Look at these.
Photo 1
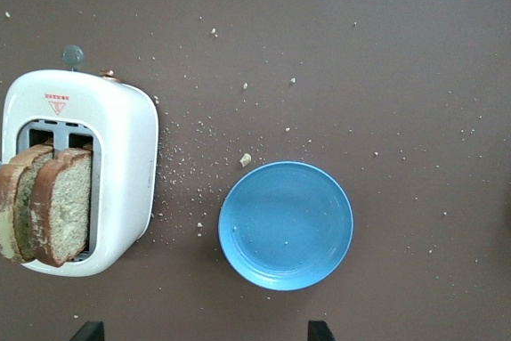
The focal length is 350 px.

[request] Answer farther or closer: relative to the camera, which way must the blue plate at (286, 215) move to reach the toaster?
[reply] closer
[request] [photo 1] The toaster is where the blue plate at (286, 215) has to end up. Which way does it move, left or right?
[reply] left
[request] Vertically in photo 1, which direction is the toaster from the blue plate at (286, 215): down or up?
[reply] up
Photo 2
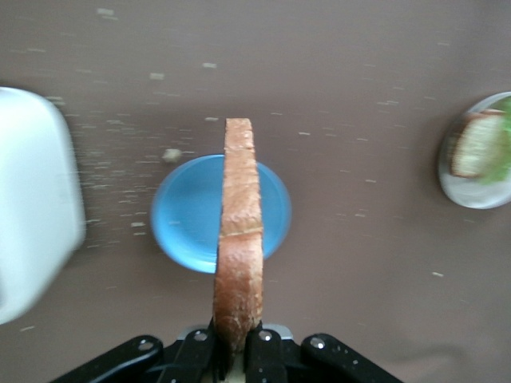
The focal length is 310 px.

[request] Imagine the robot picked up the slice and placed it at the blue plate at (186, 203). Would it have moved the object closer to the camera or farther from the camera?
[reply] farther
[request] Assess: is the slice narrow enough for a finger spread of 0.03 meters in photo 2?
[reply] yes
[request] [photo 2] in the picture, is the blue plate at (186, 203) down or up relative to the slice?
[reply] up
